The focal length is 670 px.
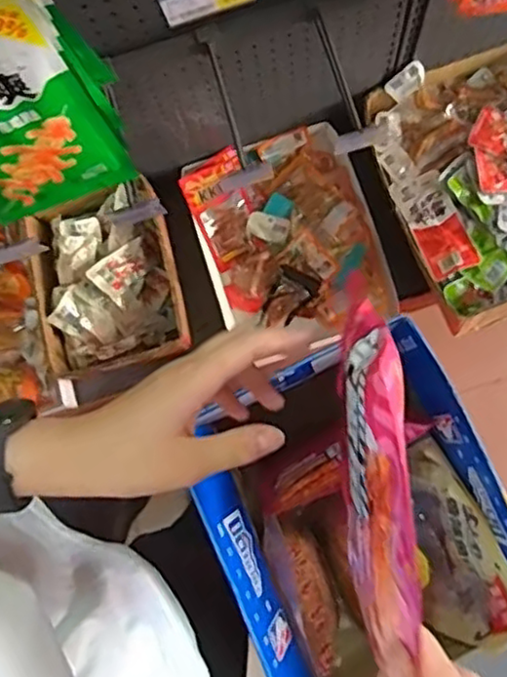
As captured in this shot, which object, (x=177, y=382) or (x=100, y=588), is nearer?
(x=177, y=382)

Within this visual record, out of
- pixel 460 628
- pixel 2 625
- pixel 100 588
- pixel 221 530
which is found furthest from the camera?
pixel 460 628

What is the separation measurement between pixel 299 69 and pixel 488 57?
0.36 meters

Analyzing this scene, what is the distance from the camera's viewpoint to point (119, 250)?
1.13m

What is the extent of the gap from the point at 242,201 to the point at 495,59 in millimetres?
497

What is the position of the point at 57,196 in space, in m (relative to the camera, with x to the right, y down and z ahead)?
(-0.198, -0.147, 0.676)

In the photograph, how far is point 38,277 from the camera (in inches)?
45.41

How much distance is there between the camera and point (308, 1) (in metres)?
0.77

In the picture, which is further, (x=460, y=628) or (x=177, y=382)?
(x=460, y=628)

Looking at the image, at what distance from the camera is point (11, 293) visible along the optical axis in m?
1.16

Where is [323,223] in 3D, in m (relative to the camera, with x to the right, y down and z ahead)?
(0.120, -0.199, 1.116)

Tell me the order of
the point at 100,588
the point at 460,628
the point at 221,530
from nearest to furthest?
the point at 100,588 → the point at 221,530 → the point at 460,628

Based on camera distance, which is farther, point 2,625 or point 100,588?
point 100,588

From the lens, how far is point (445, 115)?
1080mm

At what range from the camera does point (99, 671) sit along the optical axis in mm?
467

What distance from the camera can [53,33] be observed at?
508mm

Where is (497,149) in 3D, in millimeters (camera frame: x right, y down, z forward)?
(411, -318, 1065)

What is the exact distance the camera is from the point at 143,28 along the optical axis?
751 millimetres

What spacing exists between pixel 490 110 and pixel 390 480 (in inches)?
37.88

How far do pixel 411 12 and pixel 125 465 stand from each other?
0.80 meters

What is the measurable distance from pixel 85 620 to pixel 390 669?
0.24 metres

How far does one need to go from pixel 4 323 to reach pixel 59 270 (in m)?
0.13

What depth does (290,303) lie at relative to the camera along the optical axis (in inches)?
44.64
